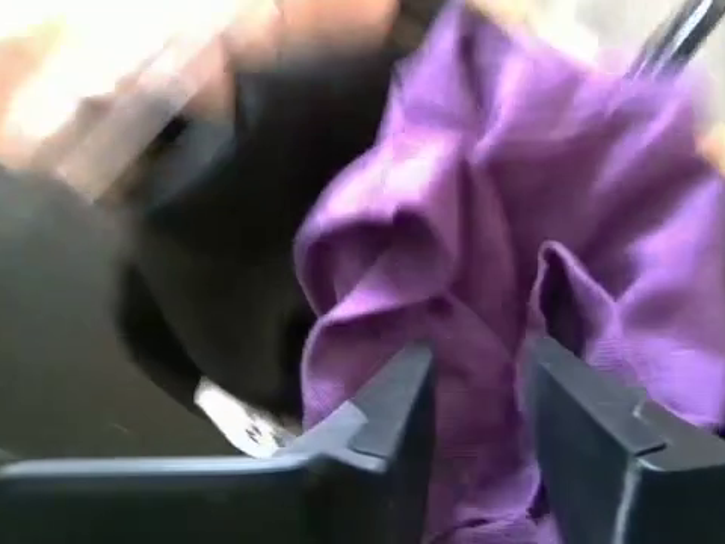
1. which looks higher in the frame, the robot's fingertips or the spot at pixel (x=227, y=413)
the robot's fingertips
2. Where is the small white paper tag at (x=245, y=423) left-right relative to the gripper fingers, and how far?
3.5 inches left
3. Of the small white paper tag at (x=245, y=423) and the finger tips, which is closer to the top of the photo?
the finger tips
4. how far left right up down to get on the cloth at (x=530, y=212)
0.6 inches right; 0.9 inches up
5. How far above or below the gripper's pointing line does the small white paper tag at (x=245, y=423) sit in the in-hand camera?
2.9 inches down
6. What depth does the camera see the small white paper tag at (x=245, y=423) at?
~7.9 inches
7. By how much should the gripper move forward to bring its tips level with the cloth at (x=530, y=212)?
~1.5 inches
